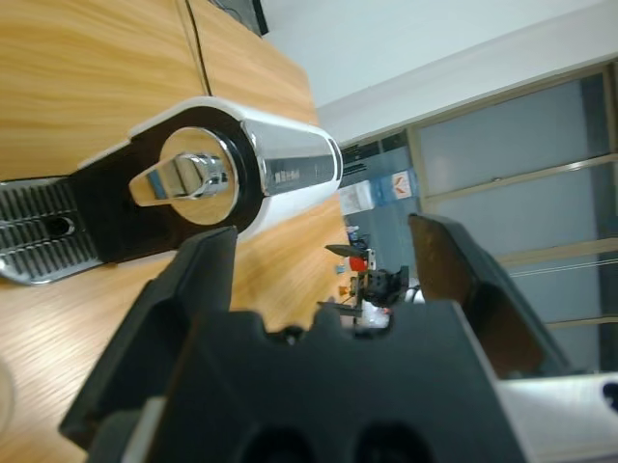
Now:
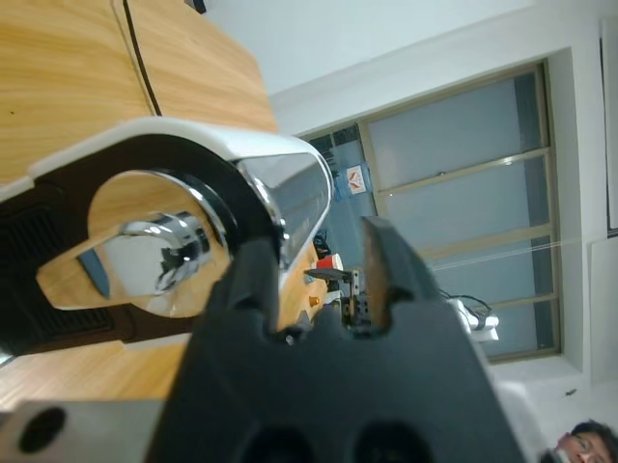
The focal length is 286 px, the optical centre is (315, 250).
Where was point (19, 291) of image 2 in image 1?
[119, 214]
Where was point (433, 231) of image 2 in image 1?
[484, 239]
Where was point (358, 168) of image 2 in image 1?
[405, 173]
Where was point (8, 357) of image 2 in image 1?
[105, 261]
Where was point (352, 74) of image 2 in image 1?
[403, 81]
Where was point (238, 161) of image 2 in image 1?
[246, 122]
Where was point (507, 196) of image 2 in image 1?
[571, 205]
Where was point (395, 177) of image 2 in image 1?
[444, 182]
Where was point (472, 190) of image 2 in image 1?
[531, 198]
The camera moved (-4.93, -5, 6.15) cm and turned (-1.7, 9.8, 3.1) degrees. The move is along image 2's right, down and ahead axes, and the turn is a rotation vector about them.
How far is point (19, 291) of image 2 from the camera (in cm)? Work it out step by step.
In image 1: (119, 214)
Lens distortion: too large to triangulate
Estimated depth: about 15.2 cm
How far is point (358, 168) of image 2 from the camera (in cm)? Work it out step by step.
In image 1: (405, 173)
Lens distortion: small
With the camera's turn undone = (405, 173) rotated by (1.7, -9.8, -3.1) degrees = (350, 163)
Shift in x = 350 - 358 = -8 px, too small to triangulate
Estimated depth: about 204.0 cm
